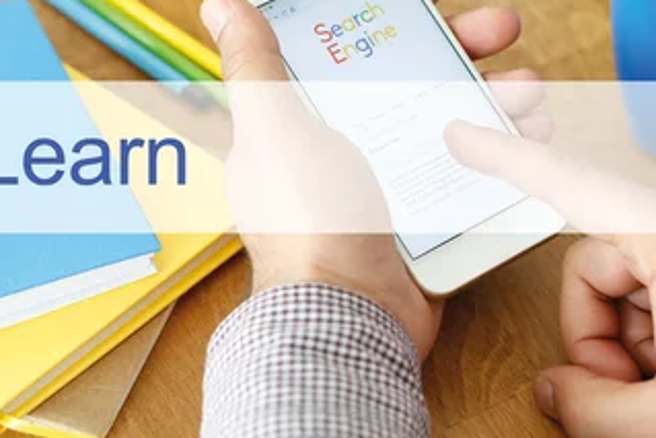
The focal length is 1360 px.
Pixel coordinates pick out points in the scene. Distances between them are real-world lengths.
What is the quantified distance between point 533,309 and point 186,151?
0.20 metres

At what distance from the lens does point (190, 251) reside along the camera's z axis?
686 millimetres

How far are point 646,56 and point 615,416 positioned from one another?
0.67 feet

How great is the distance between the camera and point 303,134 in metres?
0.64

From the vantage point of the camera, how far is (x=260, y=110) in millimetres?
652

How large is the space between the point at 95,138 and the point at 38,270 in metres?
0.09

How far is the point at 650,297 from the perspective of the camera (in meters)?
0.60

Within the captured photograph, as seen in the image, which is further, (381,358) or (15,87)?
(15,87)

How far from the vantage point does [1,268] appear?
0.66m

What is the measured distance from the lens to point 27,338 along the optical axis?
65 centimetres

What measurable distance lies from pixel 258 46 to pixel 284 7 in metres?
0.06

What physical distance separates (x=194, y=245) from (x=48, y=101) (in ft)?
0.41

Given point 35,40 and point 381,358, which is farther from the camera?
point 35,40

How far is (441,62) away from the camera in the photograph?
719 mm

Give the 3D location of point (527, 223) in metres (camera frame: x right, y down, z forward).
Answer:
(0.10, 0.00, 0.67)

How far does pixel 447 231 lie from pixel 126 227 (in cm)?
16

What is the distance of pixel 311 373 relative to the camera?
557 mm

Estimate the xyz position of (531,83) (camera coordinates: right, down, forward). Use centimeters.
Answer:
(11, -7, 73)

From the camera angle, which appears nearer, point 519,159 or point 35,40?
point 519,159

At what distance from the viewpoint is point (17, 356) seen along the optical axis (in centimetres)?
64

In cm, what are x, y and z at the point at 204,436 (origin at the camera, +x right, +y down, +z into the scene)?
(-5, 9, 57)
